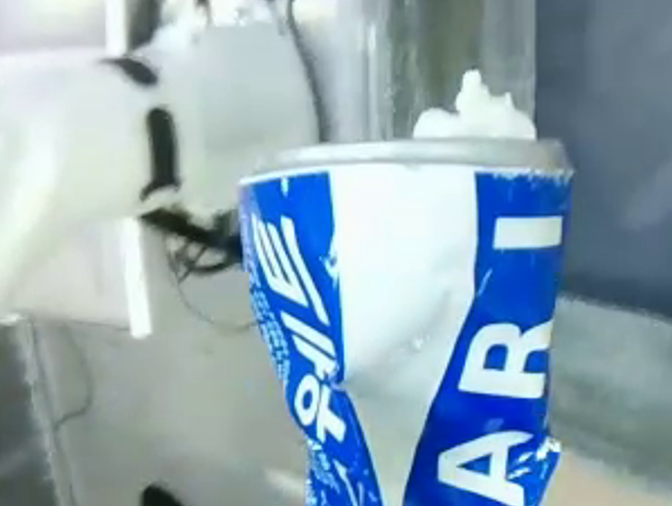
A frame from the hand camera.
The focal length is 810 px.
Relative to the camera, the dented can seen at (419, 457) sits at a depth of 100 mm.
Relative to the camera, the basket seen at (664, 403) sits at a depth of 353 mm.
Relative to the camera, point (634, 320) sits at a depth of 367 mm.
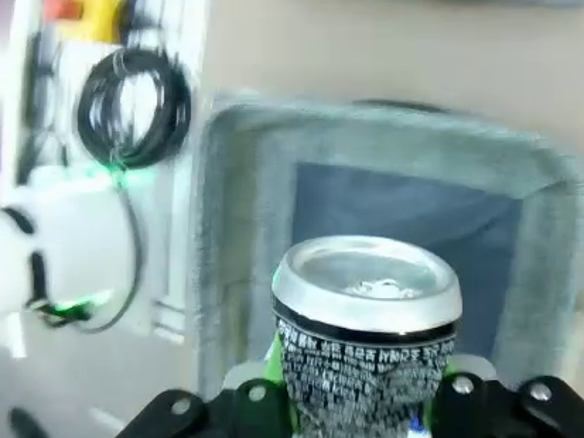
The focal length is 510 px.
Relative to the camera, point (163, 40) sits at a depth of 552 mm.
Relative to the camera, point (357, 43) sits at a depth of 333 mm.
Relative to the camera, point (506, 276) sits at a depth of 312 mm.
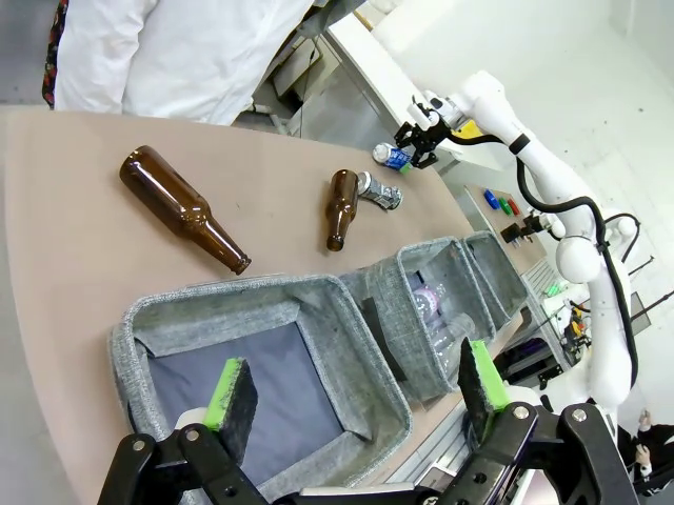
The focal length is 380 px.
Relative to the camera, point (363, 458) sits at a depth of 412 mm.
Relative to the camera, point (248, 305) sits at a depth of 430 mm.
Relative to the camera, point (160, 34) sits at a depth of 430 mm.
